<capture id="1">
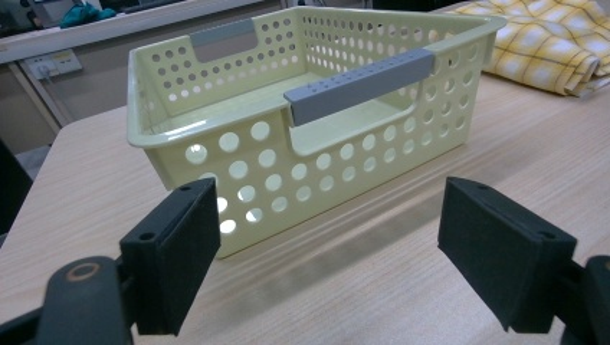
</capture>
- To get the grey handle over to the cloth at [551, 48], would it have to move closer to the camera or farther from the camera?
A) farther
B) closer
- A) farther
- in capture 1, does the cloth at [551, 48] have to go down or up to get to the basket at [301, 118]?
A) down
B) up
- A) down
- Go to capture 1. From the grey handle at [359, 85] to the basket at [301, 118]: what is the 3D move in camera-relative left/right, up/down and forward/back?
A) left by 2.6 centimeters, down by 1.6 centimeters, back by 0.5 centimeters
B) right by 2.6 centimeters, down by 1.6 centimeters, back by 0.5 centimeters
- A) left by 2.6 centimeters, down by 1.6 centimeters, back by 0.5 centimeters
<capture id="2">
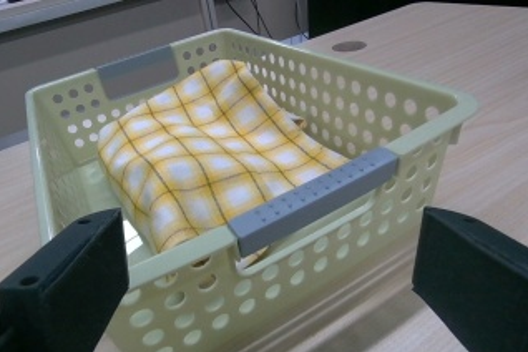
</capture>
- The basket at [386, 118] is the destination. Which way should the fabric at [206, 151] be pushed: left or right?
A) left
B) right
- B) right
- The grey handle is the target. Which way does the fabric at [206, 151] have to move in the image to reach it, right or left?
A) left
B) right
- B) right
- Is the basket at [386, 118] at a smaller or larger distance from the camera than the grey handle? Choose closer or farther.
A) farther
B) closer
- A) farther
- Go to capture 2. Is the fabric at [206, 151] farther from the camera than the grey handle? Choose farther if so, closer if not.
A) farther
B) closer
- A) farther
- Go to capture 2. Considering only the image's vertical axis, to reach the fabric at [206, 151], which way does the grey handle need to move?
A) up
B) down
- A) up
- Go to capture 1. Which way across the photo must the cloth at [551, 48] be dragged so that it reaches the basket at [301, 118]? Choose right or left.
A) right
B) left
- B) left
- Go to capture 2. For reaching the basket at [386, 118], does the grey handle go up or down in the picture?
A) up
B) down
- A) up
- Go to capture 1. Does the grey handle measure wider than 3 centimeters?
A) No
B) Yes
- A) No
